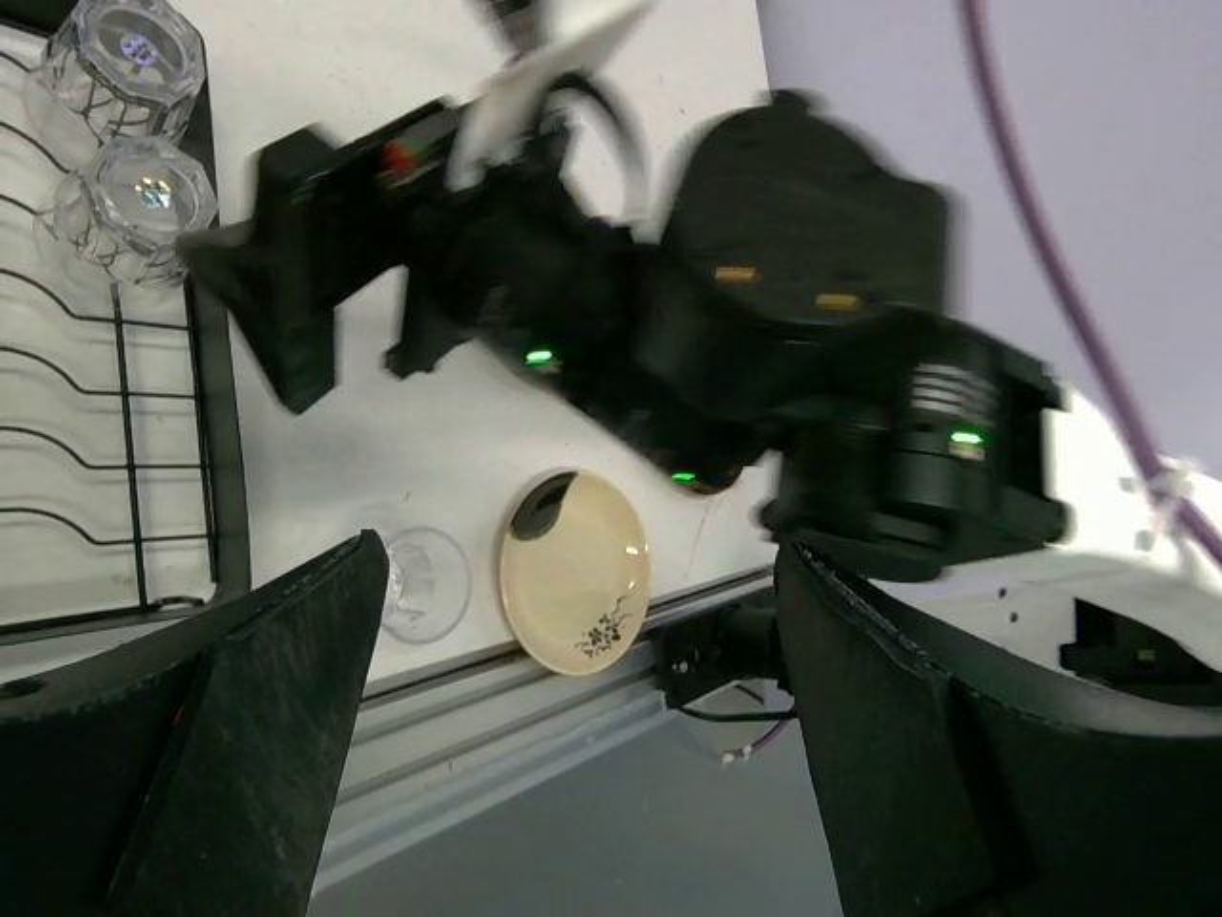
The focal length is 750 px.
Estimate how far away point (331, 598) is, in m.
0.121
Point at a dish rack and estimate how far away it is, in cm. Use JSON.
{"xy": [125, 530], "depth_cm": 36.1}
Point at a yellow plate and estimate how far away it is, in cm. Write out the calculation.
Position in the image: (575, 549)
Edges: (574, 472), (574, 675)
Size in the image = 675 - 472 = 203 px
True size: about 15.1 cm
Depth = focal length * true size / size in the image = 750 * 15.1 / 203 = 55.8 cm
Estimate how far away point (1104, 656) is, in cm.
38.7
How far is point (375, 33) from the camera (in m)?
0.506
